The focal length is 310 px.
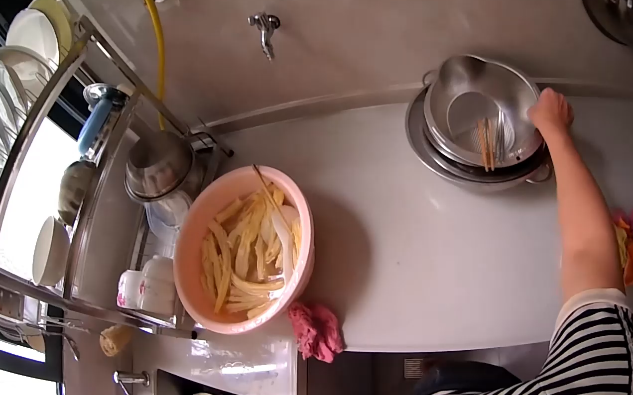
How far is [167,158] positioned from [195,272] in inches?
12.11

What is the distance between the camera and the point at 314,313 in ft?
1.85

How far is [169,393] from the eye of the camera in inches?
28.31

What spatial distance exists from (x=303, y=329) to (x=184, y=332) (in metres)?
0.32

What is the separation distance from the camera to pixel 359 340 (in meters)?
0.54

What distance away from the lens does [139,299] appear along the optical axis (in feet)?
2.05

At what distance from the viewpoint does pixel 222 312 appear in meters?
0.57

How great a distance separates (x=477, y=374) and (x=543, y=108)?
0.47 m

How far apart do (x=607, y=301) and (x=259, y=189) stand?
62.7cm

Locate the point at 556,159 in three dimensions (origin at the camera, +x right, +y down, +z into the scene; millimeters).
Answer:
(340, -62, 340)

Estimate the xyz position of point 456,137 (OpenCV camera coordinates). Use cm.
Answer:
(30.3, -13.8, 61.9)

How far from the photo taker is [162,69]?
0.61 m

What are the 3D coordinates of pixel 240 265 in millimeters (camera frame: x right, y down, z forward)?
(-162, 139, 623)

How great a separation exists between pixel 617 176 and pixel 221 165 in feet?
3.50

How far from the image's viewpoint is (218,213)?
2.314 ft

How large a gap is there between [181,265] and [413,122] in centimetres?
57.5

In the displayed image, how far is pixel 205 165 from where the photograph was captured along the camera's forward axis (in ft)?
2.60

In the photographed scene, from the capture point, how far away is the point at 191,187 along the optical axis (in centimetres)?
76.6
